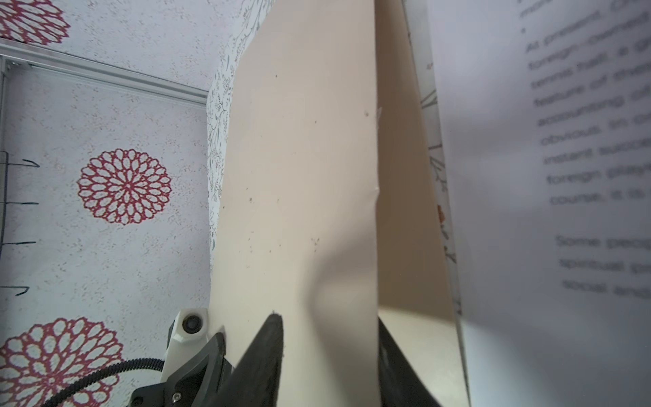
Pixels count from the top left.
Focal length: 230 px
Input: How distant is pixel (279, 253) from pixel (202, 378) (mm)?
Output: About 165 mm apart.
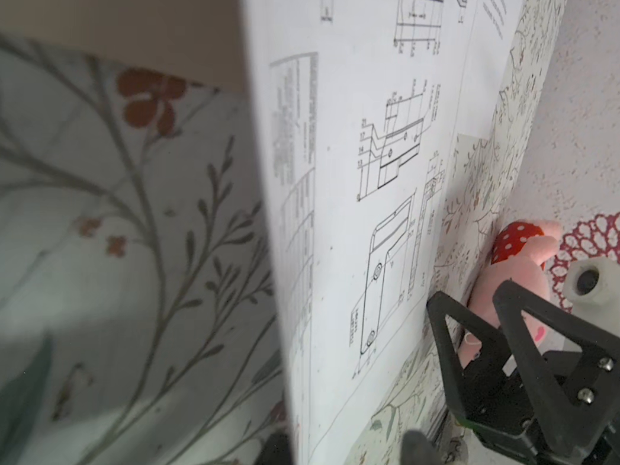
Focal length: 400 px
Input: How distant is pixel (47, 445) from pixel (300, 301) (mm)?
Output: About 69 mm apart.
